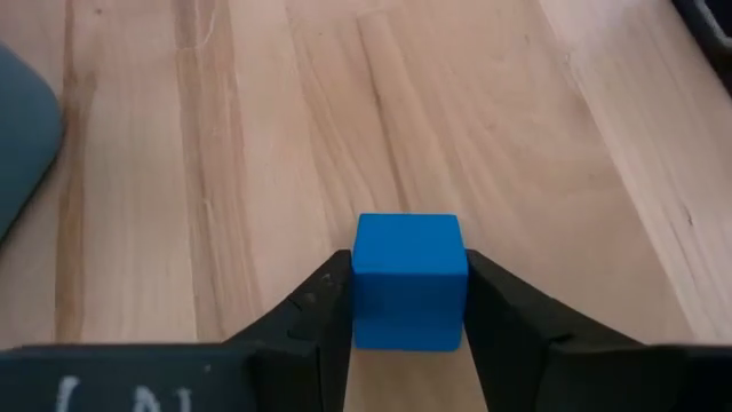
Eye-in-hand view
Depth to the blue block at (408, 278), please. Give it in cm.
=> 9.4
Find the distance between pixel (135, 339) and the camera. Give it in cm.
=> 11.6
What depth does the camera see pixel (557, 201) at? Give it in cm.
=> 11.5
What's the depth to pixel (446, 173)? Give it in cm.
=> 12.1
